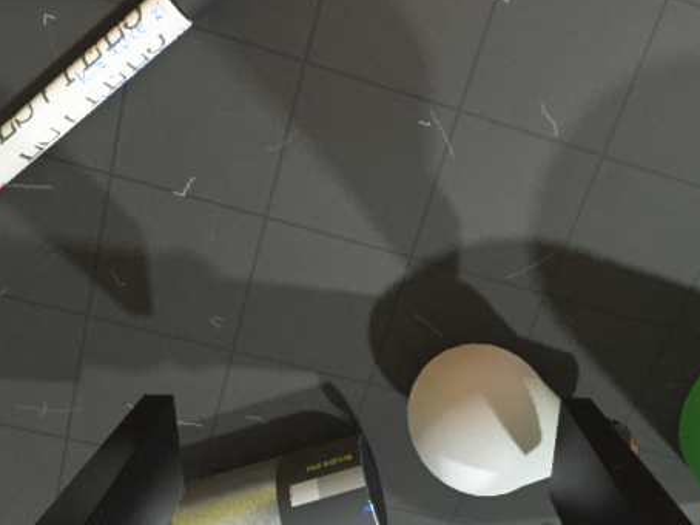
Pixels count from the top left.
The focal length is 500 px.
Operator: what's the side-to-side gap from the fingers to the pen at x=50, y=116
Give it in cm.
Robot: Left 6.8 centimeters.
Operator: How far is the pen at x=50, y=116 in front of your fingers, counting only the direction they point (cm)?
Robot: 2.8 centimeters.
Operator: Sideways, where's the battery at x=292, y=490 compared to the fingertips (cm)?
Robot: Left 1.8 centimeters.
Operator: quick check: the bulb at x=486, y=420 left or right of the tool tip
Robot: Right.
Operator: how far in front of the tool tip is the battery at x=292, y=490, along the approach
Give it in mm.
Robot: 18 millimeters.
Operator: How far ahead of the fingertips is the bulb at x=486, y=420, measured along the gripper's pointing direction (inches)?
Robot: 0.3 inches.
